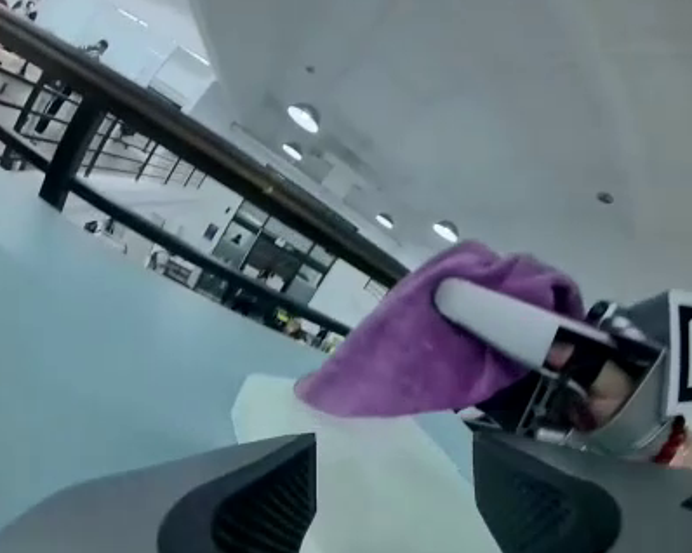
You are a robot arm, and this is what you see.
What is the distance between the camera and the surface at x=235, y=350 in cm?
41 cm.

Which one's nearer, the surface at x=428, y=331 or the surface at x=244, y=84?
The surface at x=428, y=331.

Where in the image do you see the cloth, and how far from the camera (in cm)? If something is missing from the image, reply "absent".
x=423, y=334, 17 cm

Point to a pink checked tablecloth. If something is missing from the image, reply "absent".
absent

